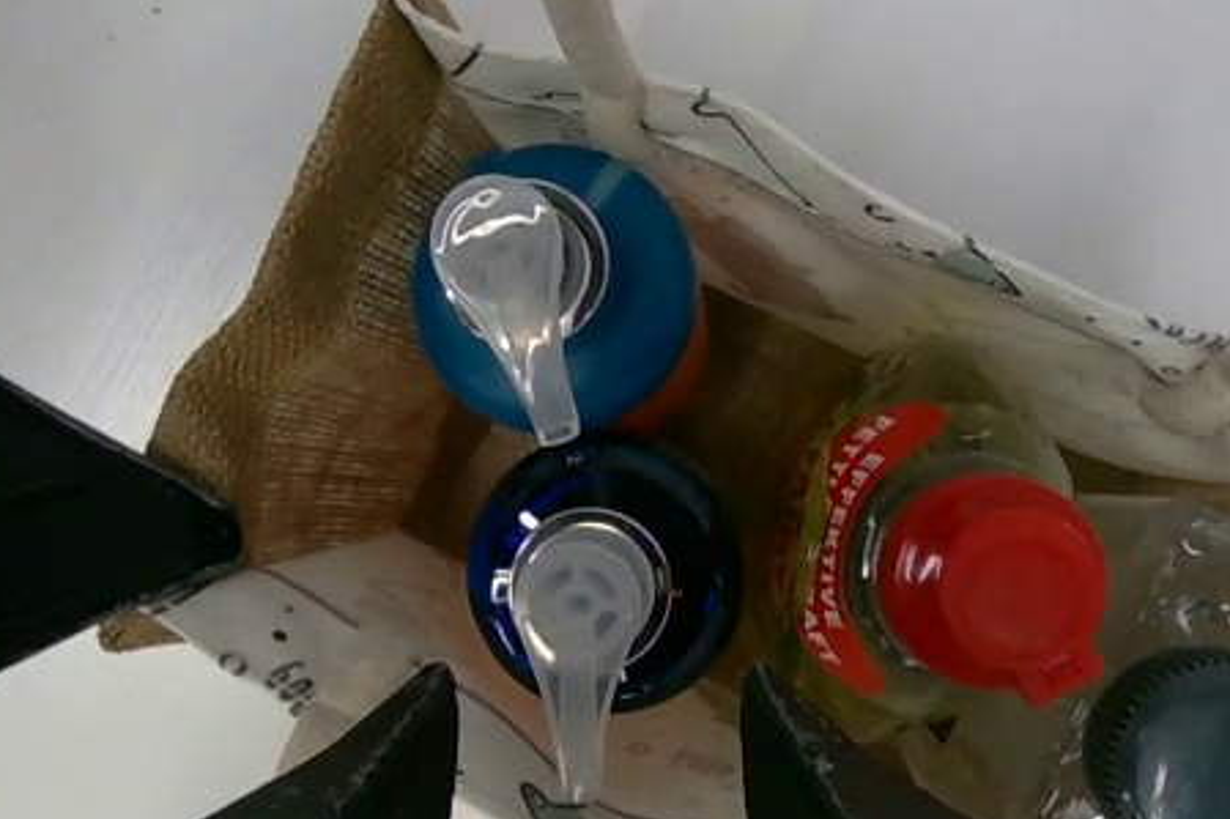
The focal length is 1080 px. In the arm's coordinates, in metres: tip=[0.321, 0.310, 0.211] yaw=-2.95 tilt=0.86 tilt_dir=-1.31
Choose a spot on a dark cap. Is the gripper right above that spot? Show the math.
Dark cap: pixel (1214, 754)
Spot straight below the gripper: (605, 660)
Gap right in the picture ≈ 0.090 m
Gap up in the picture ≈ -0.011 m
Picture right, in the arm's axes = (cos(yaw), sin(yaw)) = (cos(-2.95), sin(-2.95)) = (-0.982, -0.190)
Picture up, in the arm's axes = (-sin(yaw), cos(yaw)) = (0.190, -0.982)
Move = gap right × picture right + gap up × picture up = 0.090 × (-0.982, -0.190) + (-0.011) × (0.190, -0.982) = (-0.090, -0.006) m
Goal = tip + move = (0.321, 0.310) + (-0.090, -0.006) = (0.231, 0.304) m
Distance to move = √((-0.090)² + (-0.006)²) = 0.090 m
Lined up (within 0.02 m)? 0.090 ≥ 0.02, so no
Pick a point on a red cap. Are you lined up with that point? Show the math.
Red cap: pixel (990, 562)
Spot straight below the gripper: (605, 660)
Gap right in the picture ≈ 0.050 m
Gap up in the picture ≈ 0.017 m
Picture right, in the arm's axes = (cos(yaw), sin(yaw)) = (cos(-2.95), sin(-2.95)) = (-0.982, -0.190)
Picture up, in the arm's axes = (-sin(yaw), cos(yaw)) = (0.190, -0.982)
Move = gap right × picture right + gap up × picture up = 0.050 × (-0.982, -0.190) + 0.017 × (0.190, -0.982) = (-0.046, -0.026) m
Goal = tip + move = (0.321, 0.310) + (-0.046, -0.026) = (0.275, 0.284) m
Distance to move = √((-0.046)² + (-0.026)²) = 0.053 m
Lined up (within 0.02 m)? 0.053 ≥ 0.02, so no
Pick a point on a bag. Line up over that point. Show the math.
Bag: pixel (313, 414)
Spot straight below the gripper: (605, 660)
Gap right in the picture ≈ -0.070 m
Gap up in the picture ≈ 0.044 m
Picture right, in the arm's axes = (cos(yaw), sin(yaw)) = (cos(-2.95), sin(-2.95)) = (-0.982, -0.190)
Picture up, in the arm's axes = (-sin(yaw), cos(yaw)) = (0.190, -0.982)
Move = gap right × picture right + gap up × picture up = -0.070 × (-0.982, -0.190) + 0.044 × (0.190, -0.982) = (0.077, -0.030) m
Goal = tip + move = (0.321, 0.310) + (0.077, -0.030) = (0.398, 0.280) m
Distance to move = √(0.077² + (-0.030)²) = 0.083 m
Lined up before the move (within 0.02 m)? 0.083 ≥ 0.02, so no
